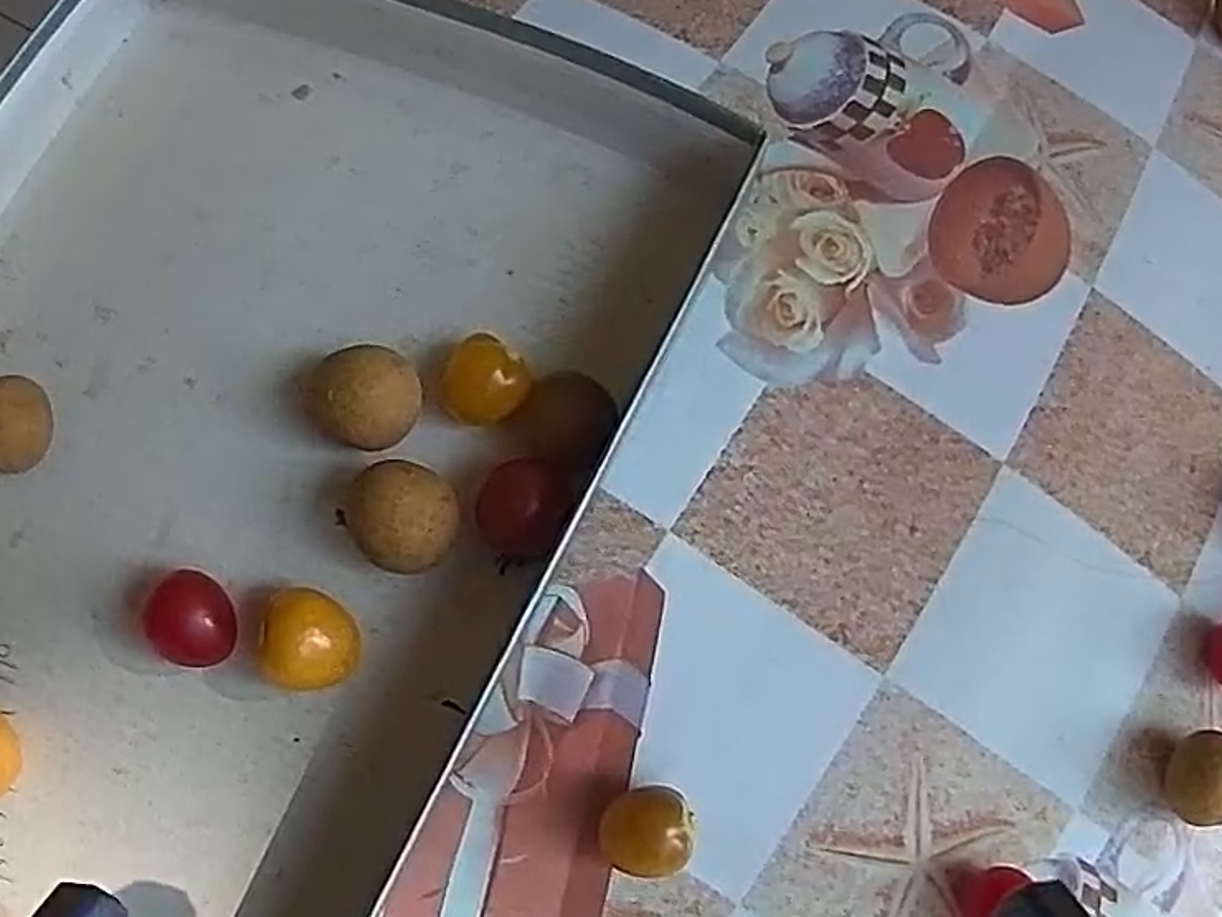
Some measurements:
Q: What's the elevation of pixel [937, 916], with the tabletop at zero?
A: 0.0 inches.
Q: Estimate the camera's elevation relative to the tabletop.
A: 9.6 inches.
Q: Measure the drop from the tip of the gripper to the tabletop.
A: 4.4 inches.
